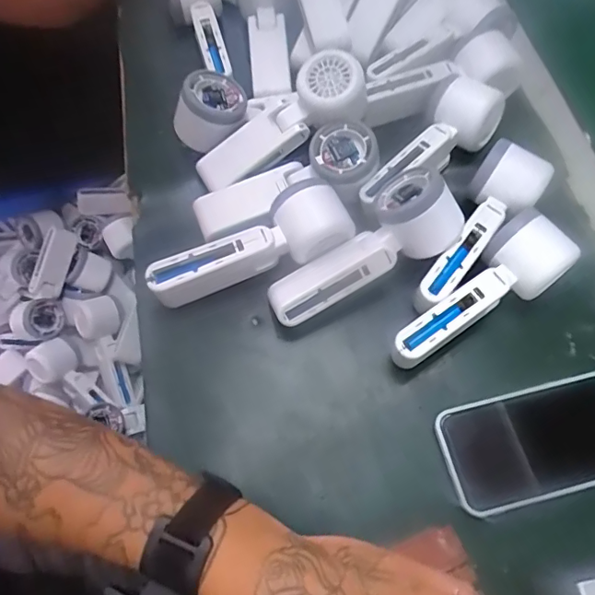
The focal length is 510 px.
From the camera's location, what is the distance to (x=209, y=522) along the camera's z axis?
0.295 meters

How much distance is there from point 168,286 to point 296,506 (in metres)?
0.186

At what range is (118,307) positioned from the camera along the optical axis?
759mm

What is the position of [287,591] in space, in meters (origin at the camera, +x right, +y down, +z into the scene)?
(-0.005, 0.151, 0.275)

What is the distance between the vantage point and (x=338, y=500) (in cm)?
37.3

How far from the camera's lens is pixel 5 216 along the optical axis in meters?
0.847

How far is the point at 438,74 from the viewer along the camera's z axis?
0.470m

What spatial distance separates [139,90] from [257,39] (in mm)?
142

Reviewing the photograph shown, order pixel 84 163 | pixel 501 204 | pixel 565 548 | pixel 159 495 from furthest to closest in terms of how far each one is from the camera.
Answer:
pixel 84 163 > pixel 501 204 > pixel 565 548 > pixel 159 495

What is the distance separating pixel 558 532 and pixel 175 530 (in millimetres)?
258

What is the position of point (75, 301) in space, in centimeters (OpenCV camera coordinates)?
(-31.6, 0.5, 74.9)

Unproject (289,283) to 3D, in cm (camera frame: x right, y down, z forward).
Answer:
(-0.6, -1.2, 41.0)

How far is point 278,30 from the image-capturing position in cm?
50.4

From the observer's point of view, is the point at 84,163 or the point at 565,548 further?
the point at 84,163

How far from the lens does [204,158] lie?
0.450m

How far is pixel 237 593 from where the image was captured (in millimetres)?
278

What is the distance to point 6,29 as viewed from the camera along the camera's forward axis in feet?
1.816

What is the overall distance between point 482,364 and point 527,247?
9.7 cm

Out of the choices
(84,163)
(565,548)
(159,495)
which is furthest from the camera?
(84,163)

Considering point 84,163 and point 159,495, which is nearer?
point 159,495

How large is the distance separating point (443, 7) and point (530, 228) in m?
0.289

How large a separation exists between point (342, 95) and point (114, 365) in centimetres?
51.7
